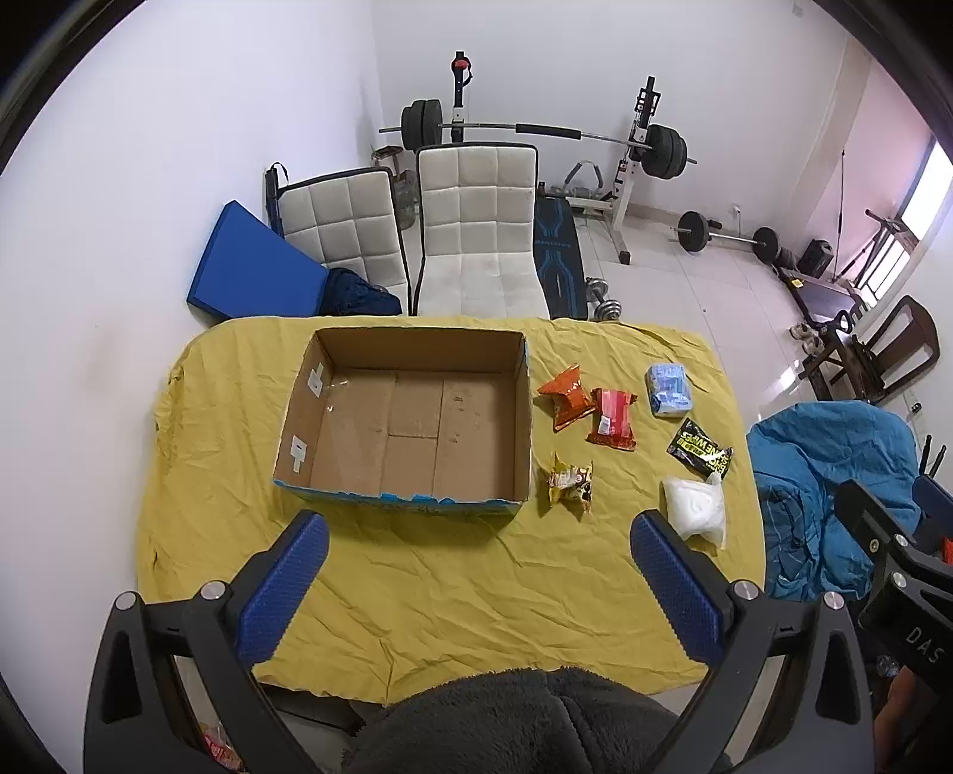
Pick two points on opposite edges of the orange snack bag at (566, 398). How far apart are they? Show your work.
Physical span ~ 7.8 cm
Endpoints: (556, 376), (577, 420)
Span in pixels = sqrt((577 - 556)**2 + (420 - 376)**2) = 49 px
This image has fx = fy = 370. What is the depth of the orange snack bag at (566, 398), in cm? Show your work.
Distance = focal length * physical span / span in pixels = 370 * 7.8 / 49 = 58.9 cm
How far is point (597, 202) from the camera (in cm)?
193.5
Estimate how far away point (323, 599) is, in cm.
42.6
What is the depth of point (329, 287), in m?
1.001
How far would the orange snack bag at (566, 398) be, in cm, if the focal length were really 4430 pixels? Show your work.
Distance = focal length * physical span / span in pixels = 4430 * 7.8 / 49 = 705.2 cm
